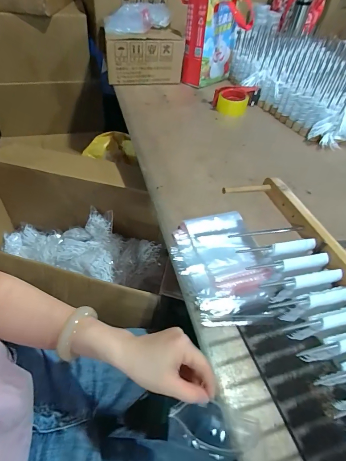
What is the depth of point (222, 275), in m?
0.500
